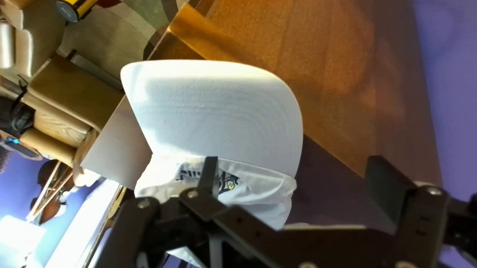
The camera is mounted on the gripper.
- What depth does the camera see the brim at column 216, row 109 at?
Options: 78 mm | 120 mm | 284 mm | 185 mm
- 185 mm
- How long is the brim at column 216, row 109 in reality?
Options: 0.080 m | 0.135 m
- 0.135 m
